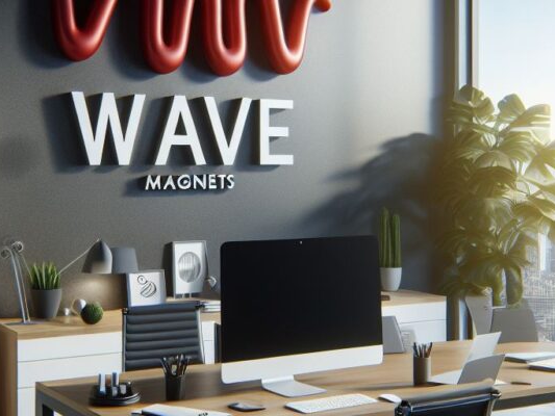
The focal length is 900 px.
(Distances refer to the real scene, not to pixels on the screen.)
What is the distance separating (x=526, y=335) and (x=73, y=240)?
102 inches

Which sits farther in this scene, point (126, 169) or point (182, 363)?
point (126, 169)

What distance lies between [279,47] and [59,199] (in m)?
1.75

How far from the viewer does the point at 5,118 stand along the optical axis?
16.5 ft

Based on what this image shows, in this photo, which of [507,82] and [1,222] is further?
[507,82]

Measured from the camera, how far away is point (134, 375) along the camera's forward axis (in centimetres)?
354

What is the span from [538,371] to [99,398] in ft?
5.96

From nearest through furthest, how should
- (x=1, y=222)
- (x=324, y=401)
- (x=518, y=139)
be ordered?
(x=324, y=401) → (x=1, y=222) → (x=518, y=139)

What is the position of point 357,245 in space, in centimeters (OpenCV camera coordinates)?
(30, 14, 346)

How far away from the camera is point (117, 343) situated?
479 centimetres

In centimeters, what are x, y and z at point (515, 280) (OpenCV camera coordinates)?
(155, 47, 596)

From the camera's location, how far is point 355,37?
21.1 ft

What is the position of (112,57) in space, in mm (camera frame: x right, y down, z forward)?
(-990, -907, 5383)

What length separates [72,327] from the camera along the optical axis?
4.71 m

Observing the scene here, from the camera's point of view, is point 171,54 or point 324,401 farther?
point 171,54

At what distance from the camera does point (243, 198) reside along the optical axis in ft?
19.4

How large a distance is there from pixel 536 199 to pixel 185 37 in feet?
8.03

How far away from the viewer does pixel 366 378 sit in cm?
358

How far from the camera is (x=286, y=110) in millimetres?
6103

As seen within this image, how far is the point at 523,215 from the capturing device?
5887mm

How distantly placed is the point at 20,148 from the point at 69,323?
106 cm

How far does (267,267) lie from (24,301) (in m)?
2.22

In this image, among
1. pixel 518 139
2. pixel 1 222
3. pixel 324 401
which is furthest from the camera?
pixel 518 139
